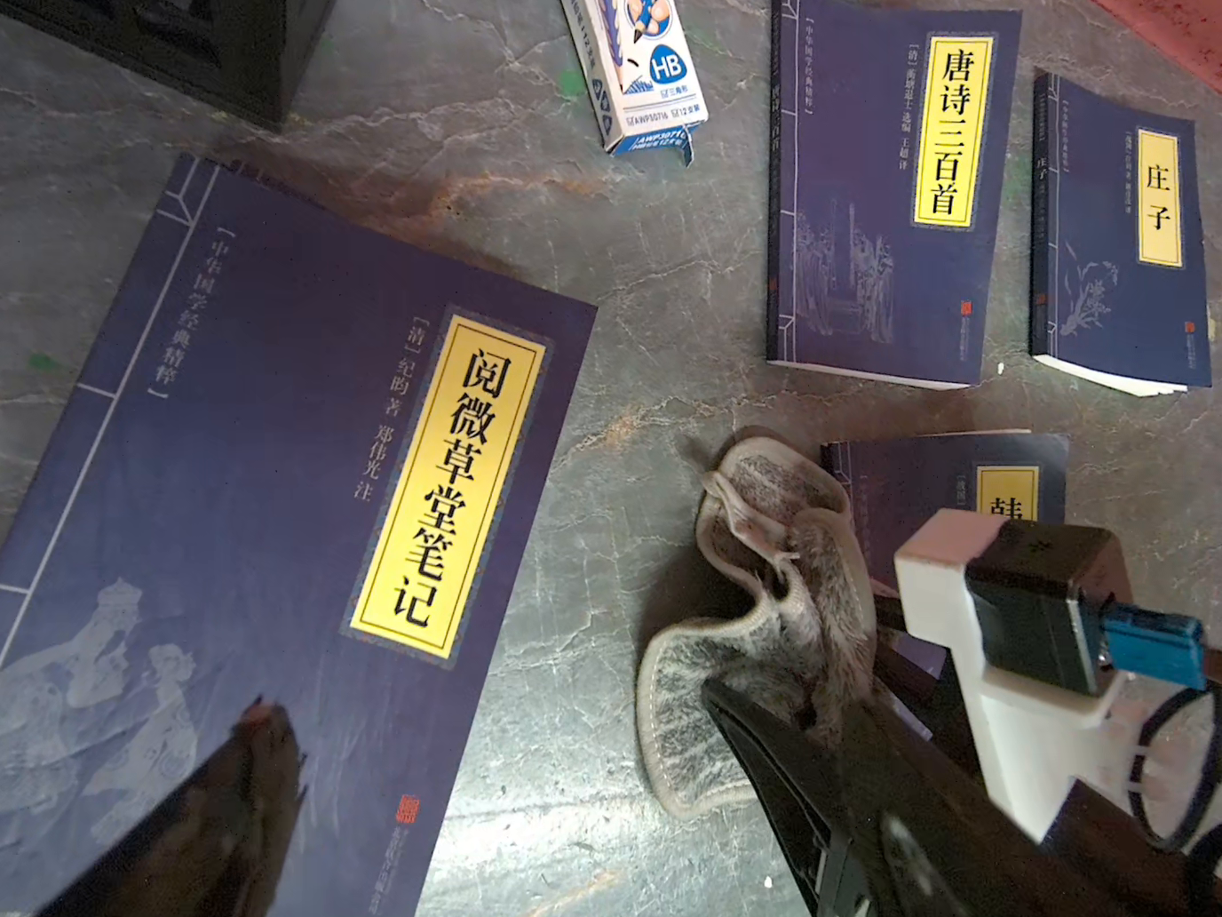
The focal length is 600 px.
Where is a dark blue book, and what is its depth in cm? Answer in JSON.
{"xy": [1119, 231], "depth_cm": 41.0}
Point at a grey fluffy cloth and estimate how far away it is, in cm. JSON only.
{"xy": [775, 535], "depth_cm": 27.3}
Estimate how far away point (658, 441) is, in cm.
26.6
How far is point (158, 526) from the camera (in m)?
0.16
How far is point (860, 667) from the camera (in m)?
0.26
